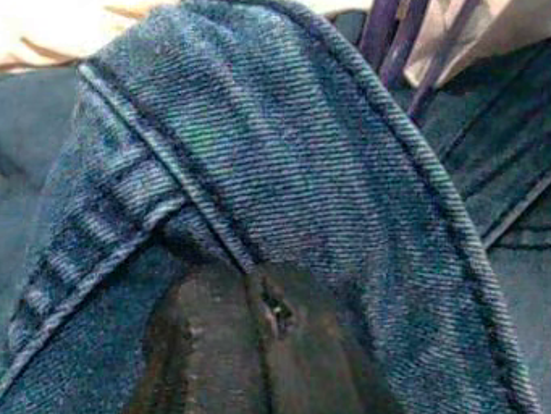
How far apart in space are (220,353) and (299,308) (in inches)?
0.67

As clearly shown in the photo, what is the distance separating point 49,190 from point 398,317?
0.065 metres

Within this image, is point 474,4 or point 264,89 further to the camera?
point 474,4

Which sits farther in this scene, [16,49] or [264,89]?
[16,49]

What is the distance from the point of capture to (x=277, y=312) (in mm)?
84

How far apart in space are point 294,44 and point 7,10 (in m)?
0.465

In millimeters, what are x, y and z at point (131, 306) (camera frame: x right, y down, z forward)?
(-23, 16, 106)

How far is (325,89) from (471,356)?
1.81 inches

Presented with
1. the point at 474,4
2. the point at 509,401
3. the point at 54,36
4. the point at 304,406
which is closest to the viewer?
the point at 304,406

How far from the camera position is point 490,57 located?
225 millimetres

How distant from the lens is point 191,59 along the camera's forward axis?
104 mm

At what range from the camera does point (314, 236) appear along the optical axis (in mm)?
105

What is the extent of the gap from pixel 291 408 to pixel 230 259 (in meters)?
0.041

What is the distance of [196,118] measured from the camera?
0.335 feet

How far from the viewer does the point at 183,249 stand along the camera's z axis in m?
0.103

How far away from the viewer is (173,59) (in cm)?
10.5

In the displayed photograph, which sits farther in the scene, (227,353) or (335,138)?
(335,138)

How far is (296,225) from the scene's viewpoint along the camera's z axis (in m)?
0.105

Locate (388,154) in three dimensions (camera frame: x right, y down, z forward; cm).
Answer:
(1.7, -0.8, 10.5)

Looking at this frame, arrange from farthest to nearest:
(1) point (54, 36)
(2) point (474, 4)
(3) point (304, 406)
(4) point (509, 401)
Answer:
(1) point (54, 36), (2) point (474, 4), (4) point (509, 401), (3) point (304, 406)

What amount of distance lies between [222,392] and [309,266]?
42mm

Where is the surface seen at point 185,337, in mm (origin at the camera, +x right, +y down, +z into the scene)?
(-10, 15, 73)

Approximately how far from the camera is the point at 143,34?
0.112 m
